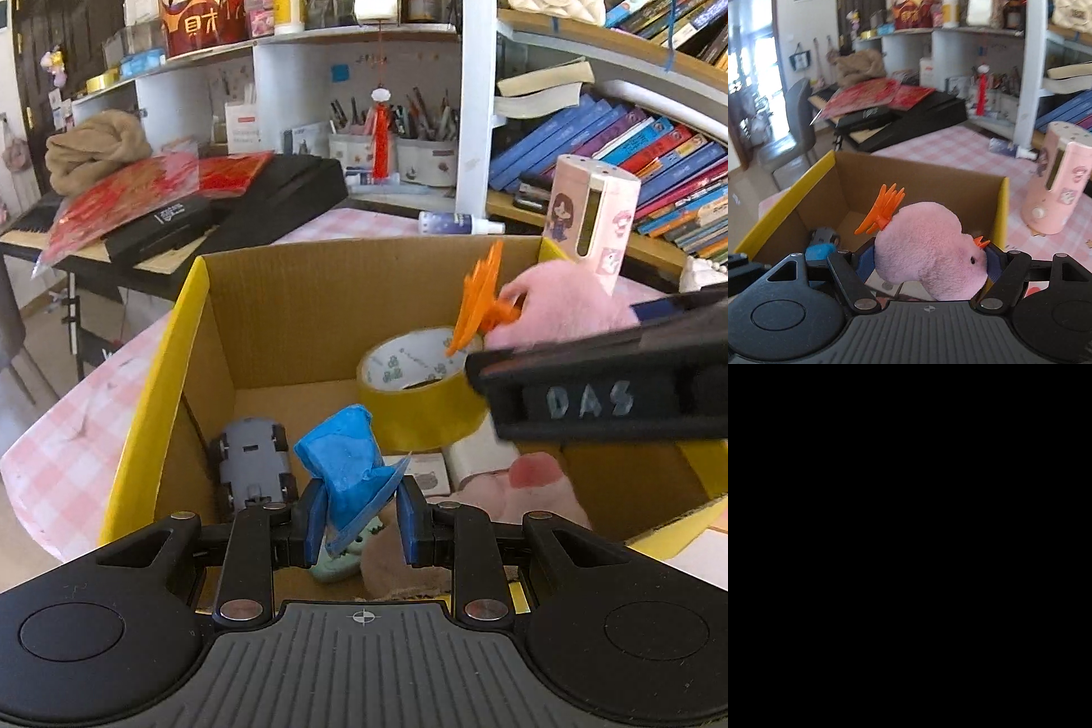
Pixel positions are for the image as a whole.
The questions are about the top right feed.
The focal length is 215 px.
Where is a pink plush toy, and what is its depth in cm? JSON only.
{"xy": [928, 249], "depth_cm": 10.4}
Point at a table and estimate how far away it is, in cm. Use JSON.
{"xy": [958, 149], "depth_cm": 50.6}
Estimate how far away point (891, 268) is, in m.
0.107
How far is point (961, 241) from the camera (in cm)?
10.9
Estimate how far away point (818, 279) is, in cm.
7.6
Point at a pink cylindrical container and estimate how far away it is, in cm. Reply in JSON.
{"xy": [1062, 183], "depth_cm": 24.0}
